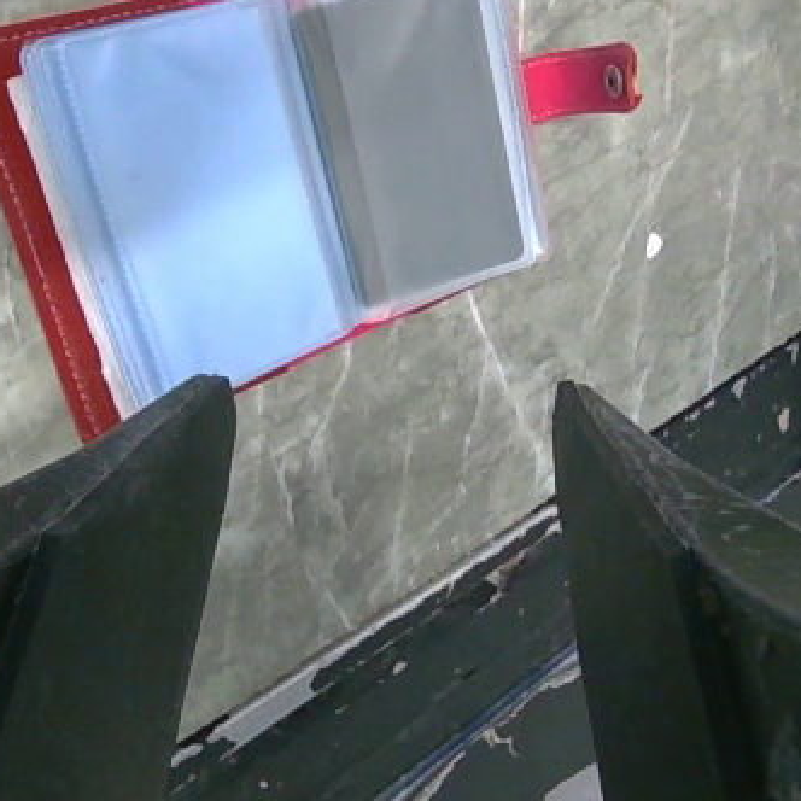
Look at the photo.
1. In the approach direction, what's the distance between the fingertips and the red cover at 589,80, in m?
~0.159m
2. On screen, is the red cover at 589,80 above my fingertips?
Yes
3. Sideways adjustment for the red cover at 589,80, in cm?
Right 4.7cm
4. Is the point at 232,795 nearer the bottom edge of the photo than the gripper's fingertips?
Yes
